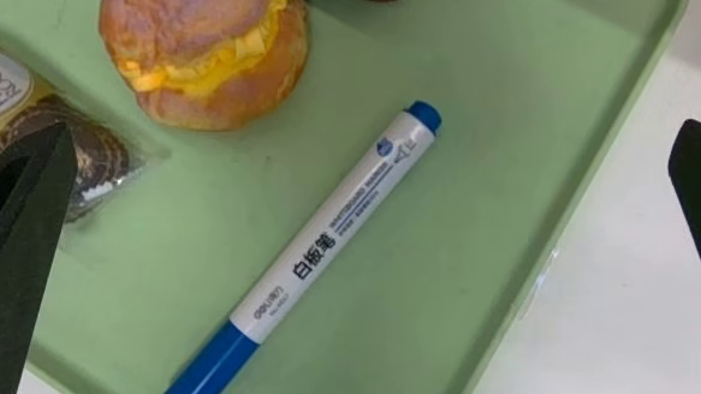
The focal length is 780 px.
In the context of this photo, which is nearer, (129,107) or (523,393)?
(523,393)

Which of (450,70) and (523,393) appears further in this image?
(450,70)

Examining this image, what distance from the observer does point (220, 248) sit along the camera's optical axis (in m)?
0.302

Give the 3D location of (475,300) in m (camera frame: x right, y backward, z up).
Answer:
(0.045, -0.290, -0.038)

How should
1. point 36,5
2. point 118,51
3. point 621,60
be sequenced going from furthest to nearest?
point 36,5 → point 621,60 → point 118,51

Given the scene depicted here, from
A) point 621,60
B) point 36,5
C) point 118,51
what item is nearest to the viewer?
point 118,51

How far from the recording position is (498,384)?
11.30 inches

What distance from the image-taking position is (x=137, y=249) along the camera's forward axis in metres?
0.304

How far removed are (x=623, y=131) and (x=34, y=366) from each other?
0.243 m

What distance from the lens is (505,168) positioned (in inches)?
11.72

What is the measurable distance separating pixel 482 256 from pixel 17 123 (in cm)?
17.9

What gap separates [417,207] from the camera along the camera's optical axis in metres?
0.298

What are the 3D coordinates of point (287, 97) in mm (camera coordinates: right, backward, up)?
(-25, -310, 40)

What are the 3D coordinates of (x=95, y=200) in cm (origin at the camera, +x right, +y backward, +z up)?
(-9.9, -29.8, -0.1)

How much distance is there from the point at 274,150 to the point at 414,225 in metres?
0.062

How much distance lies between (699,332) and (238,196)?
175 millimetres

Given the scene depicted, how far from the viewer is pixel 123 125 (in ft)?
1.029

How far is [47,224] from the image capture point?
10.5 centimetres

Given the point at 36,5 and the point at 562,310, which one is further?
the point at 36,5

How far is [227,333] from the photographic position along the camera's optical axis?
0.283 meters

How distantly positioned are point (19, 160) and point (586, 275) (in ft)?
0.758

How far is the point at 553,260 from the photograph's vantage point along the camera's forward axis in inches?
11.54

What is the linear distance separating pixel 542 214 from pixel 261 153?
0.109 meters
